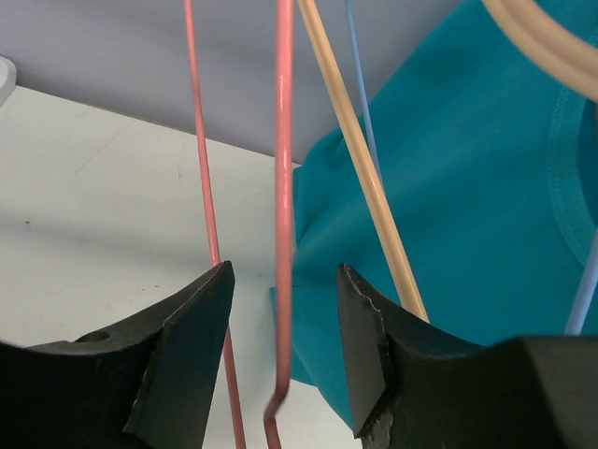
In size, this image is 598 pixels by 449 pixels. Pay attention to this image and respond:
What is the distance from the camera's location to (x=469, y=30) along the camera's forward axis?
277 millimetres

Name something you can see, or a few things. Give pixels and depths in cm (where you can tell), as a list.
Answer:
- teal garment (467, 187): 24.8 cm
- hanger (283, 187)

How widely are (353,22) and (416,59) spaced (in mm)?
73

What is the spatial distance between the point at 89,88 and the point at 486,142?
0.461 meters

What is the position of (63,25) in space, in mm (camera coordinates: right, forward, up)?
(-248, 379, 214)

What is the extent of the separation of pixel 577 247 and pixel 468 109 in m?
0.136

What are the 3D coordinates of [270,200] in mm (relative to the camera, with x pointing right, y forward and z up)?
(-40, 512, 41)

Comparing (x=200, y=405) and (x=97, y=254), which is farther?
(x=97, y=254)

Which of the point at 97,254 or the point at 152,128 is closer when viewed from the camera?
the point at 97,254

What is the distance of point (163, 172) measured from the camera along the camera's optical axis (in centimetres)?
47.0

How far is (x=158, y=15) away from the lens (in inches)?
14.27

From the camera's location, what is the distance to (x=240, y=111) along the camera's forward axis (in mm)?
478

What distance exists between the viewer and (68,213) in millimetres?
412

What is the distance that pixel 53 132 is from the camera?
0.436 m

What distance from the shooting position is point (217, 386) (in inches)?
16.08

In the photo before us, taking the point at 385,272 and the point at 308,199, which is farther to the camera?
the point at 308,199

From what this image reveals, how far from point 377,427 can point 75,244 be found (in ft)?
1.388

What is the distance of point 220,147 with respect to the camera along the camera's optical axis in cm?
51.3
